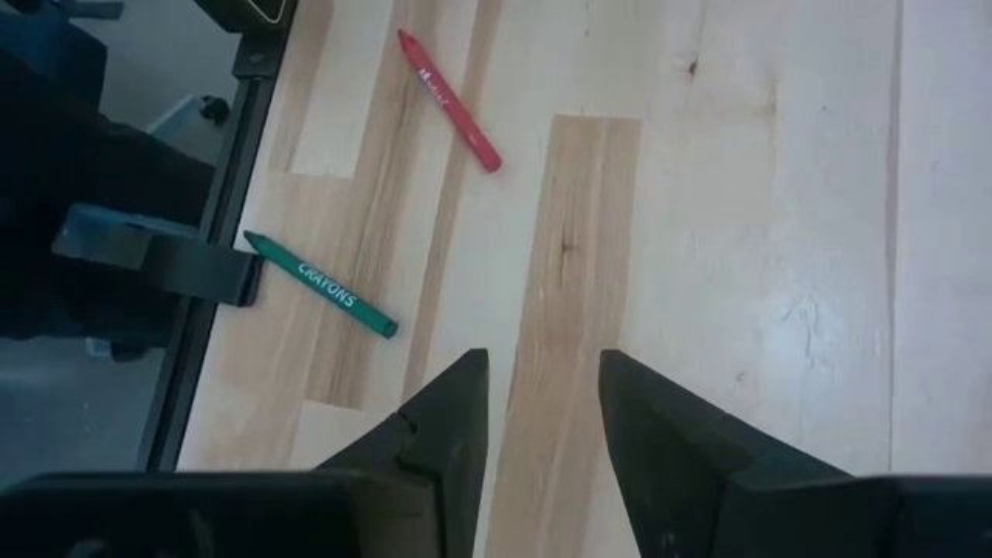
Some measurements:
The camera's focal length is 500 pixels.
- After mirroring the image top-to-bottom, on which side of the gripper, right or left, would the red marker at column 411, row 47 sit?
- left
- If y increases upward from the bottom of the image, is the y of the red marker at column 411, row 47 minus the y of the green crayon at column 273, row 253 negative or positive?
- positive
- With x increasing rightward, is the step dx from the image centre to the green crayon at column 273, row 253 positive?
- no
